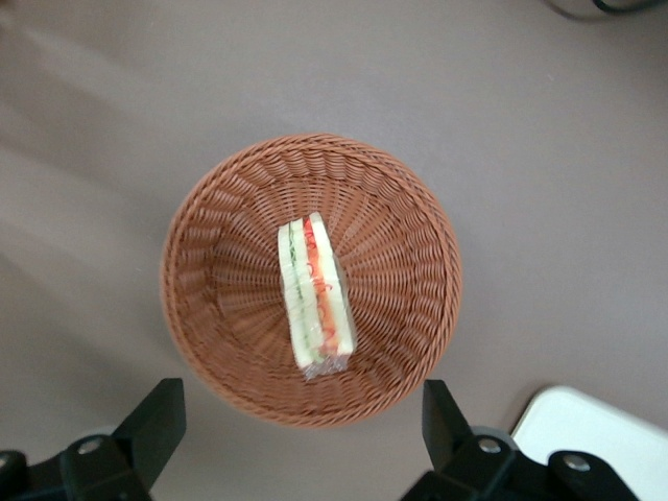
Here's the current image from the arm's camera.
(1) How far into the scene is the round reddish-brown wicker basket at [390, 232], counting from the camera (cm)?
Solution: 42.3cm
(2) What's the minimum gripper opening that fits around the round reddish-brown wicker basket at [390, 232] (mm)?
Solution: 287mm
